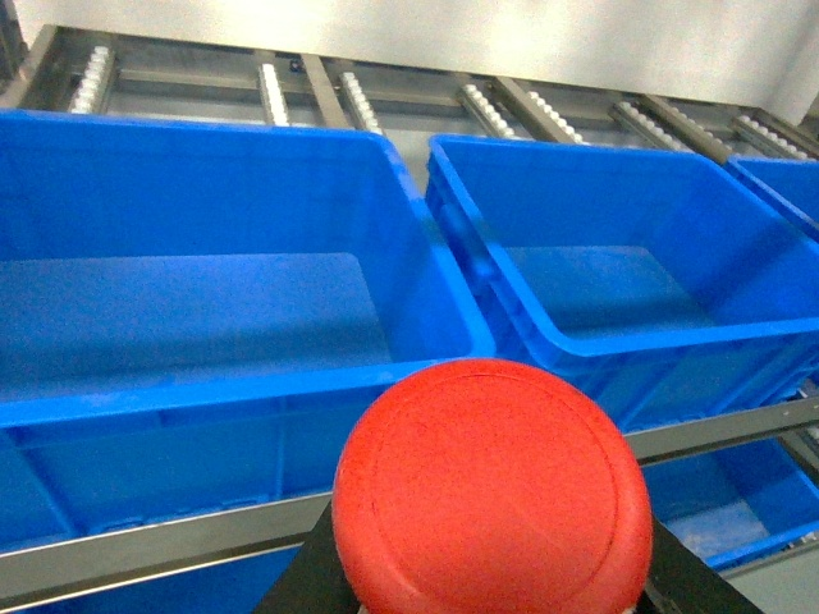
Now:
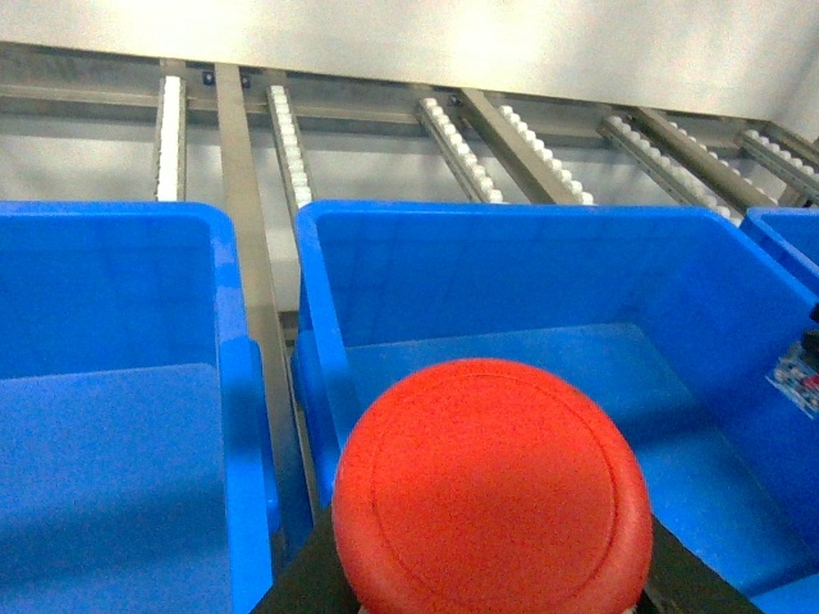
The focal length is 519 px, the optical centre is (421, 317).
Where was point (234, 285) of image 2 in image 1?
[403, 176]
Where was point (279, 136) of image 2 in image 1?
[357, 112]
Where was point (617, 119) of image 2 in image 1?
[626, 104]
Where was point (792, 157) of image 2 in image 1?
[779, 138]
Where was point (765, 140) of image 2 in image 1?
[756, 124]
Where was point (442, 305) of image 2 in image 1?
[508, 219]
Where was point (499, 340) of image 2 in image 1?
[545, 252]
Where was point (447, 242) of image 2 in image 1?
[517, 168]
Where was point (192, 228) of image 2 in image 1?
[366, 148]
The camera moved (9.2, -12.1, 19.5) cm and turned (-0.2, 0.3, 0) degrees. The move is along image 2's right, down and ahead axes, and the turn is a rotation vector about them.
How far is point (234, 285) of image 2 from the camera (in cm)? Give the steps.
Match in image 1: (403, 176)
Lens distortion: small
With the camera's turn undone = (403, 176) rotated by (0.2, -0.3, 0) degrees = (400, 174)
Parallax in x = 400 − 234 = 166 px
Pixels from centre = 400 − 421 = -21 px
Depth = (focal length × move right − pixels from centre × move ahead) ÷ parallax = (519 × 9.2 − (-21) × 19.5) ÷ 166 = (4774.8 − (-409.5)) ÷ 166 = 5184.3 ÷ 166 = 31.2 cm
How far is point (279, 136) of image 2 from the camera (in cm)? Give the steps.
Match in image 1: (357, 112)
Lens distortion: small
With the camera's turn undone = (357, 112) rotated by (0.2, -0.3, 0) degrees = (354, 110)
Parallax in x = 354 − 279 = 75 px
Pixels from centre = 354 − 421 = -67 px
Depth = (focal length × move right − pixels from centre × move ahead) ÷ parallax = (519 × 9.2 − (-67) × 19.5) ÷ 75 = (4774.8 − (-1306.5)) ÷ 75 = 6081.3 ÷ 75 = 81.1 cm
